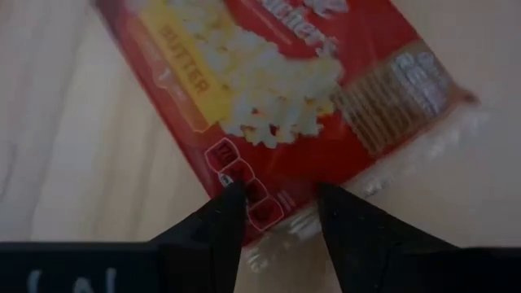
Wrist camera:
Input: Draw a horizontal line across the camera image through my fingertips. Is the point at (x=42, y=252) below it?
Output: yes
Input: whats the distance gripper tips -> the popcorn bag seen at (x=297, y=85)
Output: 4.5 centimeters
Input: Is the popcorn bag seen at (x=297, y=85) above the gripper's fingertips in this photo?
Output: yes
